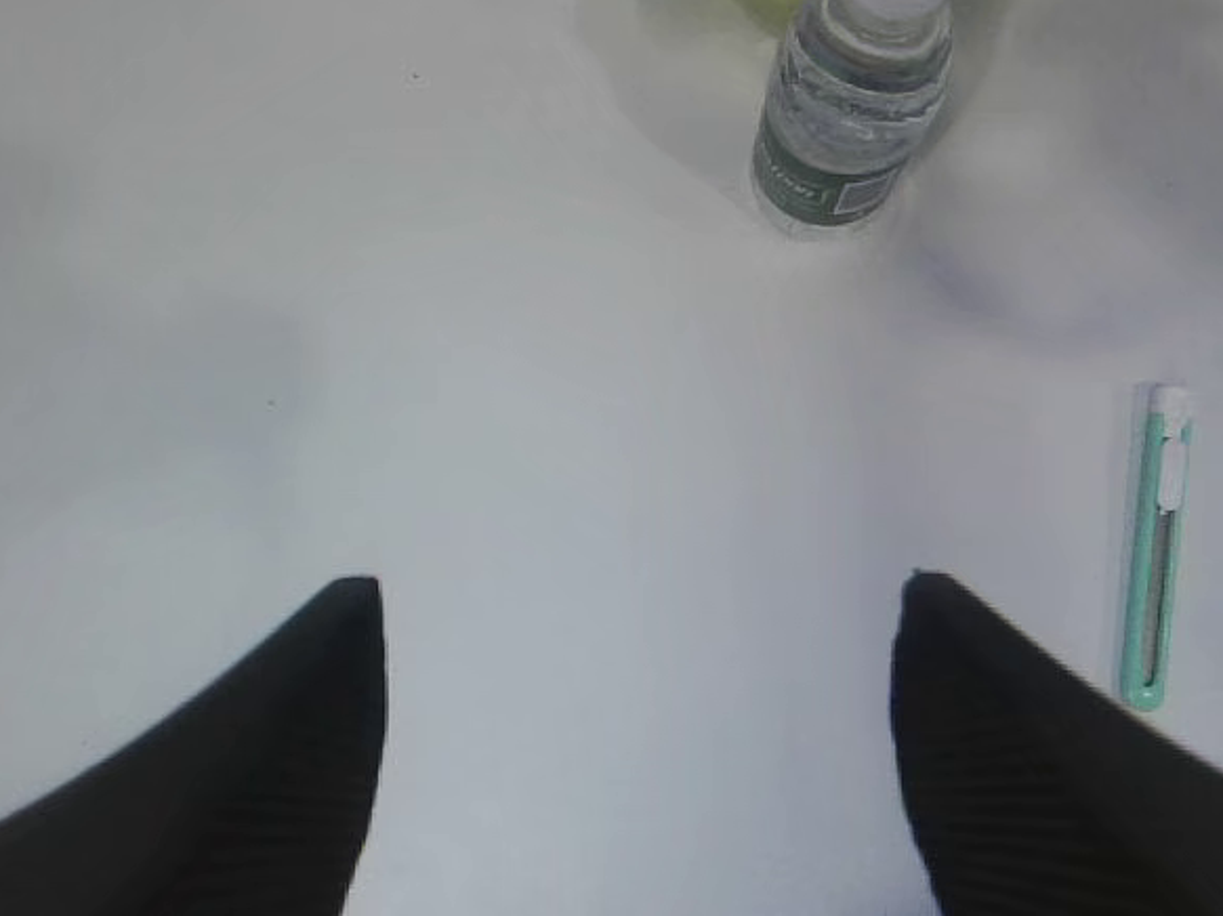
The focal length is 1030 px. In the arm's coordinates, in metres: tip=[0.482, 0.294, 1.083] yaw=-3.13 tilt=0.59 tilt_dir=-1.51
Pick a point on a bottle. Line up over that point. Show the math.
Bottle: pixel (860, 74)
Spot straight below the gripper: (655, 622)
Gap right in the picture ≈ 0.065 m
Gap up in the picture ≈ 0.171 m
Picture right, in the arm's axes = (cos(yaw), sin(yaw)) = (cos(-3.13), sin(-3.13)) = (-1.000, -0.012)
Picture up, in the arm's axes = (-sin(yaw), cos(yaw)) = (0.012, -1.000)
Move = gap right × picture right + gap up × picture up = 0.065 × (-1.000, -0.012) + 0.171 × (0.012, -1.000) = (-0.063, -0.172) m
Target = tip + move = (0.482, 0.294) + (-0.063, -0.172) = (0.419, 0.122) m
Distance to move = √((-0.063)² + (-0.172)²) = 0.183 m
Lined up before the move (within 0.02 m)? 0.183 ≥ 0.02, so no
